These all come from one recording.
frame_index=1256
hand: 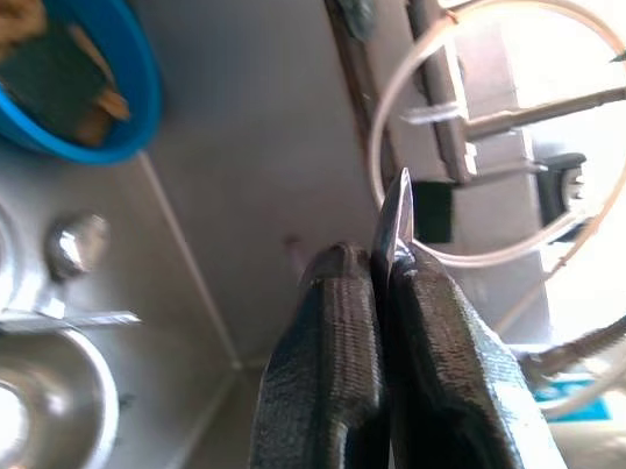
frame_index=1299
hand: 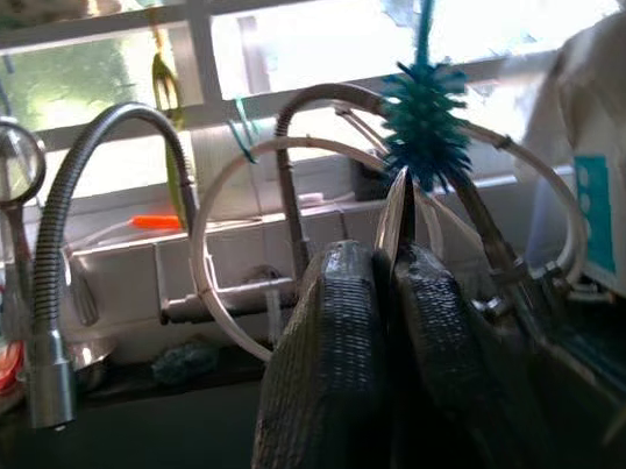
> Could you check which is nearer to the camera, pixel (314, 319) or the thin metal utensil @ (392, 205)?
pixel (314, 319)
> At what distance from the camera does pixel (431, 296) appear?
0.070 metres
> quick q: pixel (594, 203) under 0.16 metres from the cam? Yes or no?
no
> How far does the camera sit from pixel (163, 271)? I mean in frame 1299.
0.481 metres
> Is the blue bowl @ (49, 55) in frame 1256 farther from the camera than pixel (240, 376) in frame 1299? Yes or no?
no
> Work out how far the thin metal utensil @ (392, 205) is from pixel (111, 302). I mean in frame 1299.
0.465 metres
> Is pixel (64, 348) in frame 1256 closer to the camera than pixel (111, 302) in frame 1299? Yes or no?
yes
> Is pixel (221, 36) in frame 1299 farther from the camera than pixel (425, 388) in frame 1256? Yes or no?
yes
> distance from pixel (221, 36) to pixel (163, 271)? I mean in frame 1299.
0.251 metres
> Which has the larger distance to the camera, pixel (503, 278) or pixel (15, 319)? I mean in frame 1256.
pixel (503, 278)
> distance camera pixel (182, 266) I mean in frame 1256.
0.491 metres
